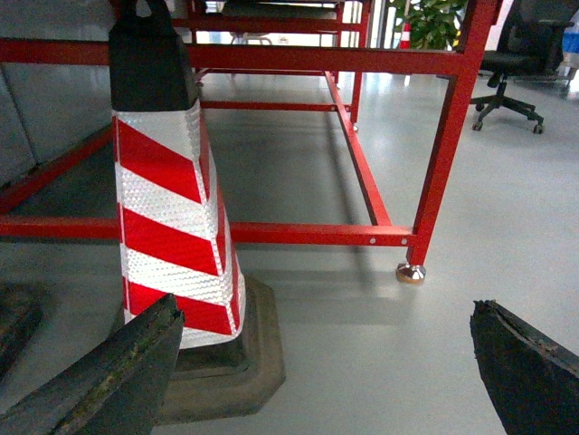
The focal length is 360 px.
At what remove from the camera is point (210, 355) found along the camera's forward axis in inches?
26.00

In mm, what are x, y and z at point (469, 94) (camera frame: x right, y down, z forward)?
(337, -254, 702)

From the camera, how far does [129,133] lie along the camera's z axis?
0.487 meters

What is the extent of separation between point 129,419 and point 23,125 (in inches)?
60.02

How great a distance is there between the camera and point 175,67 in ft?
1.537

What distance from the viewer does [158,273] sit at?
57.4cm

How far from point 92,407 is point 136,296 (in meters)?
0.575

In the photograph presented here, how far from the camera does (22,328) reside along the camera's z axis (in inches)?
29.15

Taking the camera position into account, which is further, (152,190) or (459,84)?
(459,84)

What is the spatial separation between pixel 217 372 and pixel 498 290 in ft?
2.422

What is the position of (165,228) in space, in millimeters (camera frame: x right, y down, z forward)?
(-199, 6, 545)

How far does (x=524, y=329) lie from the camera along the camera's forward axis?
83 mm

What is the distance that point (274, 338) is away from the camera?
0.756 m

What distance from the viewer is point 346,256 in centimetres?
105.2

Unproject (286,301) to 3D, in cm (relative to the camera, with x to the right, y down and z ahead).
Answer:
(-2.6, 18.8, 88.8)

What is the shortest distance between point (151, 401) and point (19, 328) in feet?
2.815

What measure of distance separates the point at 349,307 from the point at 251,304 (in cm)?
23.7

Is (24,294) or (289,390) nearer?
(289,390)

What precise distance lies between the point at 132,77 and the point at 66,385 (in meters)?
0.483

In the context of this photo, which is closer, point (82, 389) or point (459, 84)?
point (82, 389)

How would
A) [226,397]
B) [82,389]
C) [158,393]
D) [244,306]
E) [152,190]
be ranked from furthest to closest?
[244,306], [226,397], [152,190], [158,393], [82,389]

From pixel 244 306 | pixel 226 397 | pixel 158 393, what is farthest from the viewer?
pixel 244 306

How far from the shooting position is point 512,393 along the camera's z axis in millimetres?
85
